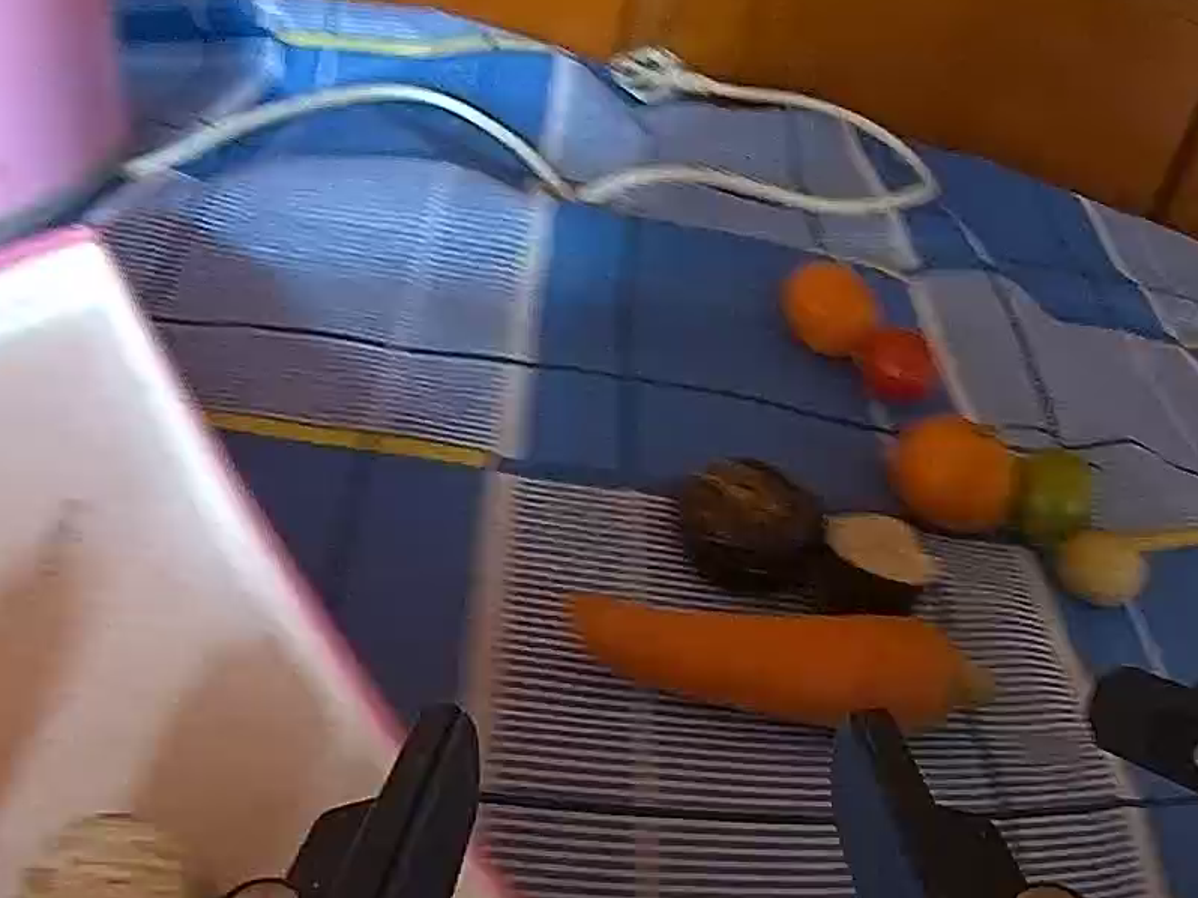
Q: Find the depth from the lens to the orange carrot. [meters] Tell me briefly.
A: Around 0.21 m.
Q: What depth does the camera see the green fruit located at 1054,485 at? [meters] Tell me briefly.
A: I'd say 0.29 m.
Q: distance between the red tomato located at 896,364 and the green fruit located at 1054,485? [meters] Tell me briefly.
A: Approximately 0.08 m.
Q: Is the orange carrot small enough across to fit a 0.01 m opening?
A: Nope
